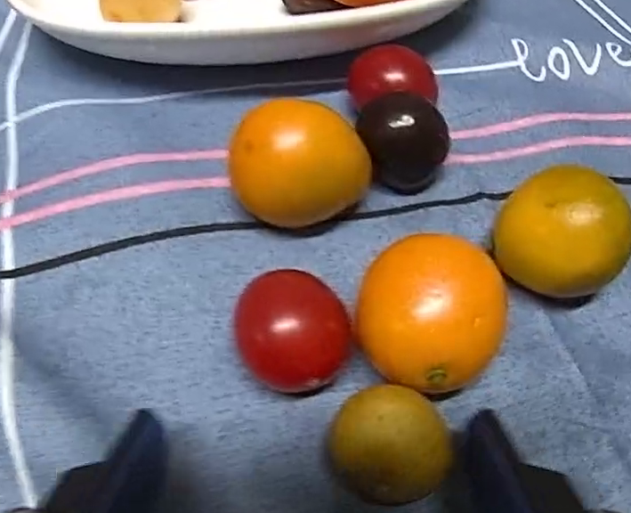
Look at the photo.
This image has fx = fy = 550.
* **the small greenish fruit at (388, 445) observed depth:** 0.11 meters
* **sensor-to-surface at (433, 354) distance:** 0.12 meters
* **estimated depth of the surface at (530, 36):** 0.23 meters
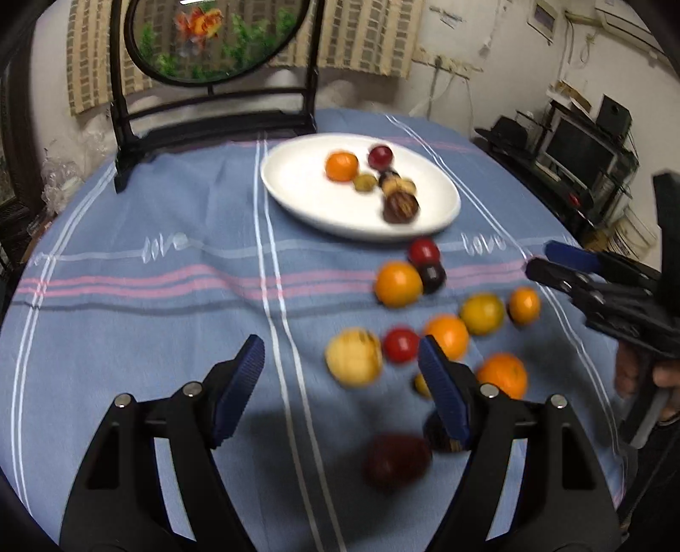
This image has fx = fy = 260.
* **the yellow fruit at (354, 358) observed depth:** 0.15 meters
* **sensor-to-surface at (389, 52) distance:** 0.72 meters
* **estimated depth of the small green fruit at (366, 183):** 0.31 meters
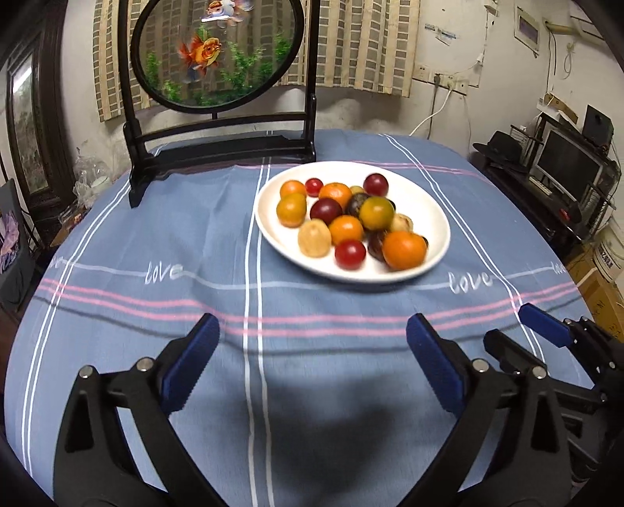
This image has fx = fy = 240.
* **the white plate at (437, 218) observed depth:** 0.30 meters
* **sensor-to-pale round fruit at (314, 242) distance:** 0.25 meters
* **estimated depth of the surface at (482, 170):** 1.00 meters
